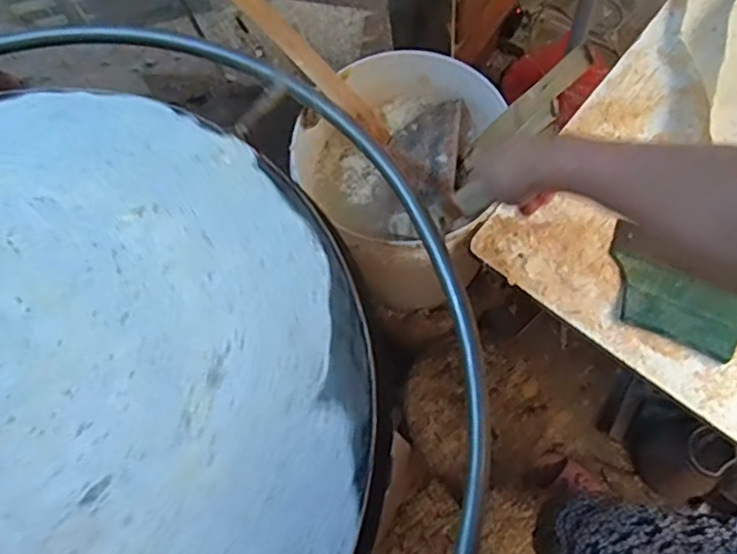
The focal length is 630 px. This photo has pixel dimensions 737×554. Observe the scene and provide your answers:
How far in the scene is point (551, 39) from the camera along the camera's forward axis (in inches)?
62.28

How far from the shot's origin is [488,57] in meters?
1.606

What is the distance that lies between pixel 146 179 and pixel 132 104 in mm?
86

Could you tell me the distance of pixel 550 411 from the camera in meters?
1.087

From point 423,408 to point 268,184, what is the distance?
2.097ft

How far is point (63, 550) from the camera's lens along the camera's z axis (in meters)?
0.493

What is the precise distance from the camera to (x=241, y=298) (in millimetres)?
552

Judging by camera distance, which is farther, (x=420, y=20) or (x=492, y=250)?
(x=420, y=20)

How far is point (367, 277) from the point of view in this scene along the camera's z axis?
0.992 meters

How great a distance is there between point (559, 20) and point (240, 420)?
145.2 centimetres

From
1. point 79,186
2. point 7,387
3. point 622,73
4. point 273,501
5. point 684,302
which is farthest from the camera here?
point 622,73

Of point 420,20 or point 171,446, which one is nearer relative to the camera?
point 171,446

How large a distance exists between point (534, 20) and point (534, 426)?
41.74 inches

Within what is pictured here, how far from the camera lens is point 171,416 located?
52.3 cm

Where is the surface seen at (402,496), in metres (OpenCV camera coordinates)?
(0.071, 0.448, 1.283)

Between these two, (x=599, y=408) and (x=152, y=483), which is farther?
(x=599, y=408)

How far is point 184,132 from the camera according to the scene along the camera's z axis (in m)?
0.617

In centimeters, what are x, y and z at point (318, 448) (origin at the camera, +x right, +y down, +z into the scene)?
(-3.8, 13.5, 50.2)

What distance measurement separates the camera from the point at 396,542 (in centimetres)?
126.9

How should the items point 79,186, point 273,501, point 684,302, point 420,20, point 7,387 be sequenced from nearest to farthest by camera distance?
point 273,501 < point 7,387 < point 79,186 < point 684,302 < point 420,20

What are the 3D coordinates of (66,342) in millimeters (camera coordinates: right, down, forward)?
(-252, 55, 551)

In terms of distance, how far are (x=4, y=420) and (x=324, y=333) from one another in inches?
10.42
